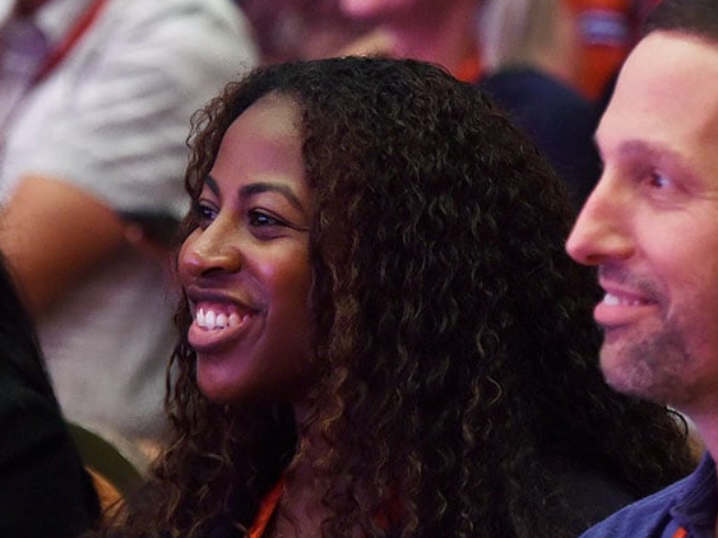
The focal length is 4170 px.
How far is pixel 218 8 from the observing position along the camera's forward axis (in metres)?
7.86

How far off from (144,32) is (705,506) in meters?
4.03

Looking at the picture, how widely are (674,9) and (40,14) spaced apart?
450 centimetres

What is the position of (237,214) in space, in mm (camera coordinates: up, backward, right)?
(61, -4726, -137)

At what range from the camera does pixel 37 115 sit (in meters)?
7.83

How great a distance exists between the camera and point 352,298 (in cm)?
455

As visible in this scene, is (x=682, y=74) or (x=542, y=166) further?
(x=542, y=166)

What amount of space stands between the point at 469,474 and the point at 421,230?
0.98 feet

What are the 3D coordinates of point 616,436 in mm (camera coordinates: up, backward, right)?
(-191, -4739, 293)

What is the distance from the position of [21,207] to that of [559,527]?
9.85 feet

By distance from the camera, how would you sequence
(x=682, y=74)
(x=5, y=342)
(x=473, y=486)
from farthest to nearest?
(x=5, y=342) → (x=473, y=486) → (x=682, y=74)

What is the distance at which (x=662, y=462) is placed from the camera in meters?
4.83

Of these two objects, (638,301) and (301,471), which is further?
(301,471)

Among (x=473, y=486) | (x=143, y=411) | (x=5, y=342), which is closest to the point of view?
(x=473, y=486)

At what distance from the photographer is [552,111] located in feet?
23.3

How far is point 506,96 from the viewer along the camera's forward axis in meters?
7.28

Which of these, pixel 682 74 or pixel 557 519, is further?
pixel 557 519

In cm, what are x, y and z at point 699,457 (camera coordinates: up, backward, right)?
(-23, -511, 42)

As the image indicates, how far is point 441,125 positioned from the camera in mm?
4725

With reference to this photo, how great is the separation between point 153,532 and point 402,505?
17.9 inches

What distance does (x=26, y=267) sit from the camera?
718 cm

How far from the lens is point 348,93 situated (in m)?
4.75

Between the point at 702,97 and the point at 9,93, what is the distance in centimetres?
464
